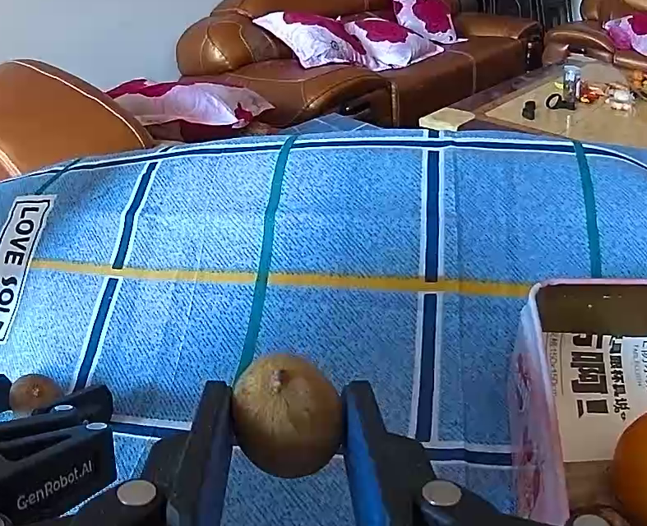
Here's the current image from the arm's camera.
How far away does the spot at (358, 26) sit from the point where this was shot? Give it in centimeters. 227.1 centimeters.
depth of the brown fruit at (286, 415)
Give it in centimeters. It's about 10.6 centimeters away.
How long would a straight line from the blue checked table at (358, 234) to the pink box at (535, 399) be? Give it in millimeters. Around 120 millimeters.
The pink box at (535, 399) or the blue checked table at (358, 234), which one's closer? The closer one is the pink box.
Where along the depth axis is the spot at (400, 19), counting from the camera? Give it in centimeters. The camera is 257.5 centimeters from the spot at (400, 19).
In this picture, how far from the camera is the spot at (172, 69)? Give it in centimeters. Roughly 227.4 centimeters from the viewpoint.
